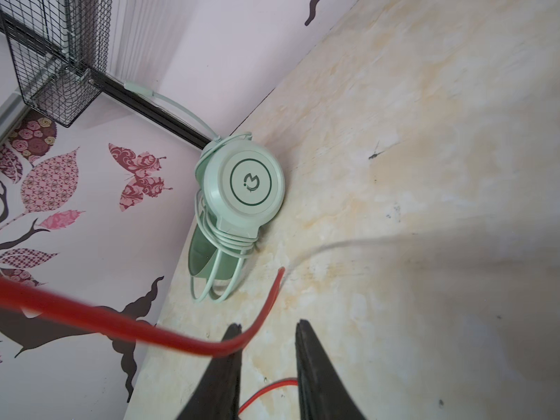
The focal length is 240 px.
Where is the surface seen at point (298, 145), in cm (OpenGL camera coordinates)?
(2.5, 8.5, -32.8)

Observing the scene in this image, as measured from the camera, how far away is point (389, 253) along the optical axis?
0.168m

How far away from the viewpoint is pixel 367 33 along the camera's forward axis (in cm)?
29.5

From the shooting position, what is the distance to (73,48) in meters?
0.516

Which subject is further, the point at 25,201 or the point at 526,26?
the point at 25,201

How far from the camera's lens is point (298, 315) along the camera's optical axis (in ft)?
0.690

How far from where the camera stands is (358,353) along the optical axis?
159mm

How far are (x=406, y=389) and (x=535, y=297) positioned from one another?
0.239 ft

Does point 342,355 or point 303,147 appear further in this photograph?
point 303,147

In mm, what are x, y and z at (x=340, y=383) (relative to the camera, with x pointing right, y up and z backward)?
(16, -44, -67)

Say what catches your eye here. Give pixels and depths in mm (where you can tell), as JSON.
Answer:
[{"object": "mint-green headset", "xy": [243, 182], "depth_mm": 265}, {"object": "loose orange-red cable", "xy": [86, 312]}]

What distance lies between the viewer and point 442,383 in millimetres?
123

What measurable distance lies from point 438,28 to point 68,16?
67.0cm

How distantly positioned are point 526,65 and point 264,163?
21.4 cm

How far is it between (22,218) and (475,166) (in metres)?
0.746

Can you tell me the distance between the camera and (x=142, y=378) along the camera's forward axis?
1.523ft

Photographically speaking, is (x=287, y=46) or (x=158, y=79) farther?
(x=158, y=79)

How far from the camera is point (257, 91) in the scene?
0.576 m
